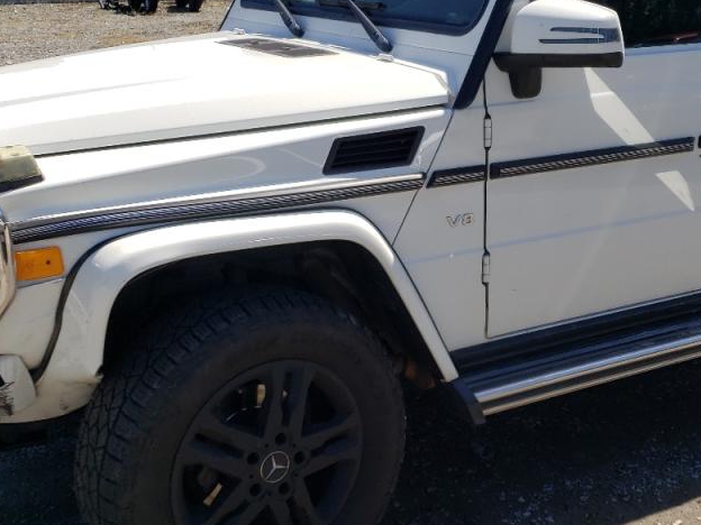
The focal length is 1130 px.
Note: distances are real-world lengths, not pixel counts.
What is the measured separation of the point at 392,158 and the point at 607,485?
1.54 m

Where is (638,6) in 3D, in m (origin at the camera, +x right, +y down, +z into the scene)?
(0.94, -0.84, 3.58)

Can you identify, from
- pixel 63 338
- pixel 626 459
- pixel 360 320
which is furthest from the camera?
pixel 626 459

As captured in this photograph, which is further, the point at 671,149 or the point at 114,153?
the point at 671,149

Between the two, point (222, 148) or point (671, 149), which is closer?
point (222, 148)

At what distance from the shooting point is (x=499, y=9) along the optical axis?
327 cm

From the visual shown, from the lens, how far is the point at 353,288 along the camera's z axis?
3371mm

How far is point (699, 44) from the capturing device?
3689mm

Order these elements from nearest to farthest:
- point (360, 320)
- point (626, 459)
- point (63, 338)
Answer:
point (63, 338)
point (360, 320)
point (626, 459)

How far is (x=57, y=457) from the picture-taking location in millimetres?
4292

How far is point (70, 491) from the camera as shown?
402 cm

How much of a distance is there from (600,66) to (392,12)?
82cm

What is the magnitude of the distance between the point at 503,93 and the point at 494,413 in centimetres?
97

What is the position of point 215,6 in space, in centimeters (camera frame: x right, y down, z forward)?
(-256, -489, 2164)

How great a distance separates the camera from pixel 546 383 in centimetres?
350

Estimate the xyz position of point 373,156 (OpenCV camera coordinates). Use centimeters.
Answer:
(7, -30, 320)

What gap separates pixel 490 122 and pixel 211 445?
1.22 m

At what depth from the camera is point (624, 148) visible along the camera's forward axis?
3.56 m

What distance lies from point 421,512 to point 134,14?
17096mm

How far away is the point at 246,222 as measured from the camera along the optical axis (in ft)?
9.82

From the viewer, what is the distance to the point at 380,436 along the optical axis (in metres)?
3.33

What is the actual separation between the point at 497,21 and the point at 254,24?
1.38m

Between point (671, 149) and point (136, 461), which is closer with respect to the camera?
point (136, 461)
